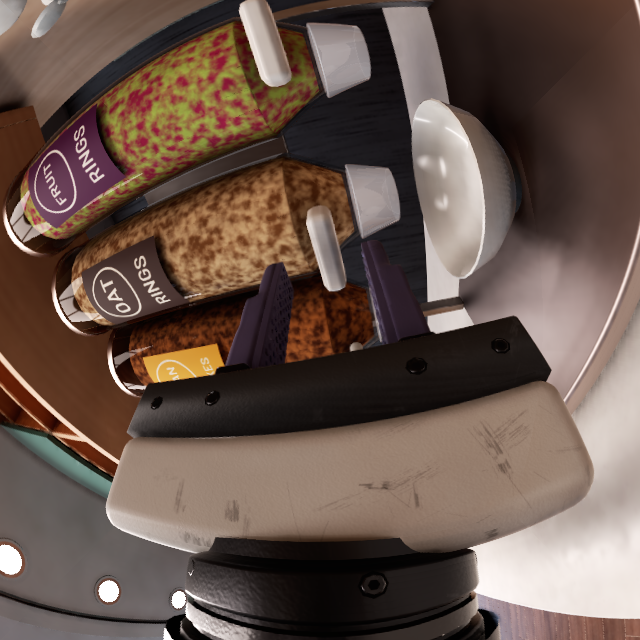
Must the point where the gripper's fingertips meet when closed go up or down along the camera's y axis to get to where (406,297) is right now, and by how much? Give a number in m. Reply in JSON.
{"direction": "down", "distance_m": 0.020}

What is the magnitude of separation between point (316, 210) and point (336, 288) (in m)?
0.049

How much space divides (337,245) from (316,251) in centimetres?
1.3

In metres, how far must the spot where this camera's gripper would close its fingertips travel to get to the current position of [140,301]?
0.186

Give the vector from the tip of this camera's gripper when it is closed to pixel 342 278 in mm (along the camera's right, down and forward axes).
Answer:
(10, 3, 19)

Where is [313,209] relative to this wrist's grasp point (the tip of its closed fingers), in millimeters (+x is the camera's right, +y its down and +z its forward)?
(-7, -34, 1)

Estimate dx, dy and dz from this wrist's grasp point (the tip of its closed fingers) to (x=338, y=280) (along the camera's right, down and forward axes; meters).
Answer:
(0.008, 0.005, 0.018)

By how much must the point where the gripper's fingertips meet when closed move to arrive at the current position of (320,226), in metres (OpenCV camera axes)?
(-0.003, -0.022, -0.004)

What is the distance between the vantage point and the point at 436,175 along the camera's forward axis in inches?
10.09

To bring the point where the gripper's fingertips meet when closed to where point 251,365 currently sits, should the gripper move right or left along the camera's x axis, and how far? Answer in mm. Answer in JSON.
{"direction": "left", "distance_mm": 26}

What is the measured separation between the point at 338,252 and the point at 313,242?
0.053 feet

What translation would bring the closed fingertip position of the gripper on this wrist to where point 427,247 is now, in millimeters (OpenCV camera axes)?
(254, -145, 482)

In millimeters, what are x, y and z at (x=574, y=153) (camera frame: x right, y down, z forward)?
(152, -99, 99)

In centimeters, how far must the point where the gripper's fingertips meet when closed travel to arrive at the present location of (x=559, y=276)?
17.1

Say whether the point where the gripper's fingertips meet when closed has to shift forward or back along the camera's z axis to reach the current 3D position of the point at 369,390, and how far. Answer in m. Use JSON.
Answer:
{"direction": "back", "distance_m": 0.092}

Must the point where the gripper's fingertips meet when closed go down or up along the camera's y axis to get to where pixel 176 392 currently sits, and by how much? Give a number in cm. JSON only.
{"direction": "down", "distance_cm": 4.9}

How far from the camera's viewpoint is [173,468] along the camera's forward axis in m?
0.052

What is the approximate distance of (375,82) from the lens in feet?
3.932

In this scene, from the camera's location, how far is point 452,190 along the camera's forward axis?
253mm

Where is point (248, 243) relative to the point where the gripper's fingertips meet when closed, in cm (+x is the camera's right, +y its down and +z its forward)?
(-5.5, -2.8, 4.8)
